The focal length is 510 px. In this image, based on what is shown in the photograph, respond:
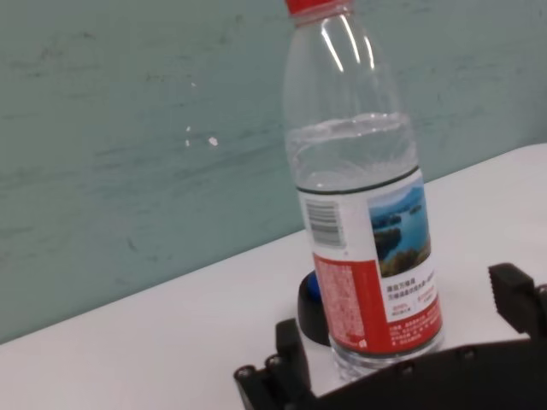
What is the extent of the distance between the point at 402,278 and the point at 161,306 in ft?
0.919

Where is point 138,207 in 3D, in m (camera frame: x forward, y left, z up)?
(0.503, 0.138, 0.007)

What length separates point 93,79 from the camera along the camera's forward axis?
1.520ft

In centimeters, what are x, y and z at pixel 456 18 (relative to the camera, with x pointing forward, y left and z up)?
(62.8, -21.4, 23.8)

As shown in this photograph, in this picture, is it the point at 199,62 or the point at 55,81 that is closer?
the point at 55,81

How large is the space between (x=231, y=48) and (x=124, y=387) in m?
0.329

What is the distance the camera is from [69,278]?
19.28 inches

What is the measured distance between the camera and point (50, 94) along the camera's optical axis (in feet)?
1.478

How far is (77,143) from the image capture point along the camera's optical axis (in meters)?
0.468

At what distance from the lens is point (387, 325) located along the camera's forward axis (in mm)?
259

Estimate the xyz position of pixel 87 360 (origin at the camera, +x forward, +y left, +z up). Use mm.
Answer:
(406, 150, -115)

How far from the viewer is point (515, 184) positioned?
58.0 cm

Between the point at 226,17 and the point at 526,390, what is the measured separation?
1.485 feet

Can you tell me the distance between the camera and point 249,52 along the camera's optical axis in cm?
52.1

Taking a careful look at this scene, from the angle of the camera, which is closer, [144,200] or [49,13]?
[49,13]

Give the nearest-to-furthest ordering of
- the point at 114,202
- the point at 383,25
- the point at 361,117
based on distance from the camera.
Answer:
the point at 361,117 → the point at 114,202 → the point at 383,25

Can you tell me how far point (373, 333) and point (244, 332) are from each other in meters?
0.154

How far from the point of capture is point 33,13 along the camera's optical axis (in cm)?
43.2

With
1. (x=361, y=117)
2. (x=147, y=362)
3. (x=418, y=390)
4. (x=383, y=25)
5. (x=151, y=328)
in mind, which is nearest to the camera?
(x=418, y=390)

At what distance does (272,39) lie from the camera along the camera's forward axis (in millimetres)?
529

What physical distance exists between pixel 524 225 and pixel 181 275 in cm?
33.7

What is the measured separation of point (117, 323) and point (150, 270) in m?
0.077

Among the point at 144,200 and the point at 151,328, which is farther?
the point at 144,200
